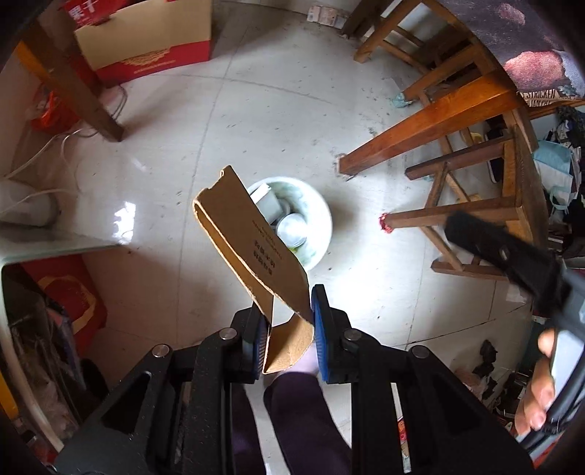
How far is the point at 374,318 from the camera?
2.152 ft

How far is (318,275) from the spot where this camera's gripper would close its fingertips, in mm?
481

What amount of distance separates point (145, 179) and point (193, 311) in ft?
1.186

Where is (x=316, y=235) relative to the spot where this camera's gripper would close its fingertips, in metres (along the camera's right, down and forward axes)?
(0.049, -0.034, 0.325)

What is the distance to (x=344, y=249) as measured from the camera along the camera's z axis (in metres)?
0.623

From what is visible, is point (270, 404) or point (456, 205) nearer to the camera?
point (456, 205)

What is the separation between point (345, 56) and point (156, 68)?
0.673 meters

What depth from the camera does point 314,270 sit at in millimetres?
598

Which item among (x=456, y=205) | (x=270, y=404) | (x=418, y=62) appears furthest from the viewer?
(x=418, y=62)

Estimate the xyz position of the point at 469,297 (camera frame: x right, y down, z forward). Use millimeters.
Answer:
(872, 308, 824)

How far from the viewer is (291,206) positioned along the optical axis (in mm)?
523

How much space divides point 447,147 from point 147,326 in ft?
3.457

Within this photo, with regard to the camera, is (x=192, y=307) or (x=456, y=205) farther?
(x=192, y=307)

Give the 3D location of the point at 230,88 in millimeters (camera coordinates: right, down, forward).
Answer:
(-182, -426, 533)

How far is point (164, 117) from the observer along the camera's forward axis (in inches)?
19.06

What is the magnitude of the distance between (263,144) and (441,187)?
490 millimetres

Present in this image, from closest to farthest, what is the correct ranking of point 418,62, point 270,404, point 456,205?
point 456,205
point 270,404
point 418,62

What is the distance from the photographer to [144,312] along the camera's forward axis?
0.473 m

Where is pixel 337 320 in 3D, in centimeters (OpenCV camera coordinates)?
(1.8, 3.5, 8.7)

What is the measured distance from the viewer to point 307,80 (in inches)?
23.51

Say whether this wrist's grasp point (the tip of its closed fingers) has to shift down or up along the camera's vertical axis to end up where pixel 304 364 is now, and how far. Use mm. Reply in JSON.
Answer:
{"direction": "down", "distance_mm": 301}

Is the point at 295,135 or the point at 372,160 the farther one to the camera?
the point at 295,135

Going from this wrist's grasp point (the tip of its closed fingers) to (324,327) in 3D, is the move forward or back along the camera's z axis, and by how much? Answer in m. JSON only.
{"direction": "back", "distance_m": 0.051}

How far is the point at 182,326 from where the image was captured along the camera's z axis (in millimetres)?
502

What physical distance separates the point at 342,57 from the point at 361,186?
52.4cm

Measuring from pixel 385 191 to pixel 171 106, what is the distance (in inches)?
27.48

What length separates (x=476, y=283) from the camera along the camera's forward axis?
2.763 ft
